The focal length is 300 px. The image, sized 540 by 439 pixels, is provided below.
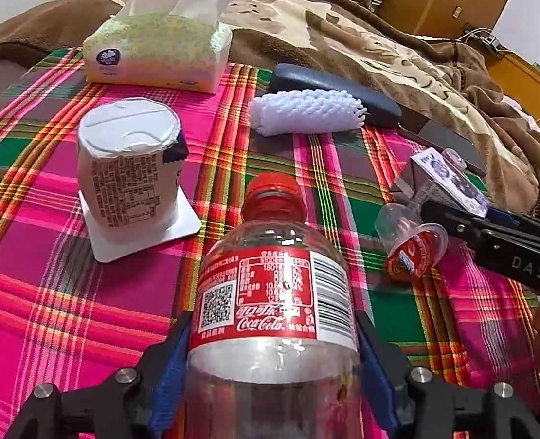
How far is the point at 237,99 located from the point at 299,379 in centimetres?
25.0

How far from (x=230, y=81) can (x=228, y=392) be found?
290 mm

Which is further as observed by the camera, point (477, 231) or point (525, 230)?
point (525, 230)

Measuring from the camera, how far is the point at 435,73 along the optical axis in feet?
3.00

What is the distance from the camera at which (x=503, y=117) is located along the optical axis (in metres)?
0.79

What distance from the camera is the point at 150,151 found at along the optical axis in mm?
112

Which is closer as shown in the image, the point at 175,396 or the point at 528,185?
the point at 175,396

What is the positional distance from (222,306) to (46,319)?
9.1 cm

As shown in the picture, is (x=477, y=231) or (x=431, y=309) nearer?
(x=477, y=231)

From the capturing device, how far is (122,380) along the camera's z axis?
69mm

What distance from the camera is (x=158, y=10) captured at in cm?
21.9

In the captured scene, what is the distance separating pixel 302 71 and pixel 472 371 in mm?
307

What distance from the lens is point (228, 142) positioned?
217mm

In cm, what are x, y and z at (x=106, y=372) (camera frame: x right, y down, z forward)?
(-6.9, 6.3, 10.0)

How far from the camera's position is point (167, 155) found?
0.403ft

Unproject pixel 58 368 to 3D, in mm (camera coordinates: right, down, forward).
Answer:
(-92, 62, 93)

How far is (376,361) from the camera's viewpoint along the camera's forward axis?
3.20 inches
